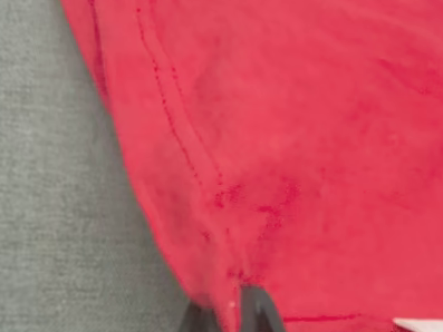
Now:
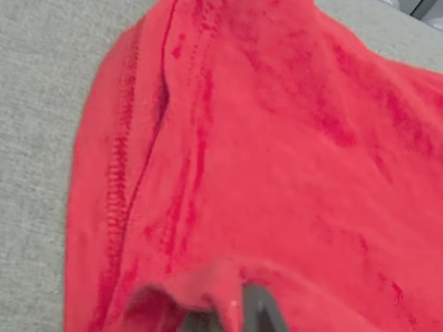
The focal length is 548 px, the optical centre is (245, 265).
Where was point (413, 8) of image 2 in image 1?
out of view
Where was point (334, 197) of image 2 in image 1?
out of view
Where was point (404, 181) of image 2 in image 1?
out of view
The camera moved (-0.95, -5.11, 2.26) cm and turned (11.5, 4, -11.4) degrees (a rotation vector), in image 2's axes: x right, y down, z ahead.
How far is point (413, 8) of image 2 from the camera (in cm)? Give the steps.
Match in image 1: out of view, so can't triangulate
Estimated depth ≈ 61.1 cm
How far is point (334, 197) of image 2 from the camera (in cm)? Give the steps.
Match in image 1: out of view, so can't triangulate
Estimated depth ≈ 19.7 cm
